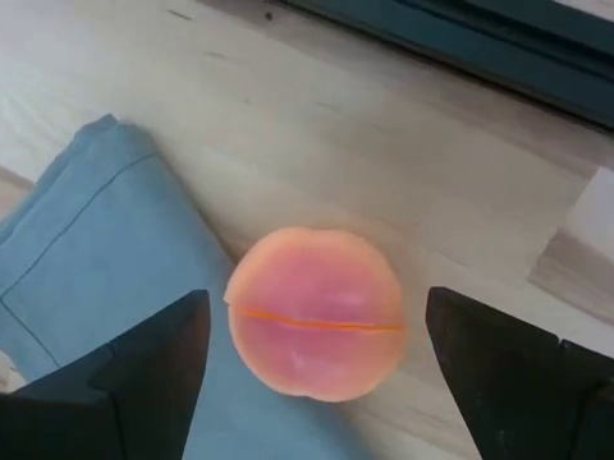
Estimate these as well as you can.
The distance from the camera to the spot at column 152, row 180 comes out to 0.139m.
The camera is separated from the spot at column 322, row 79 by 0.135m.
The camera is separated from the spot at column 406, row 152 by 0.135m.
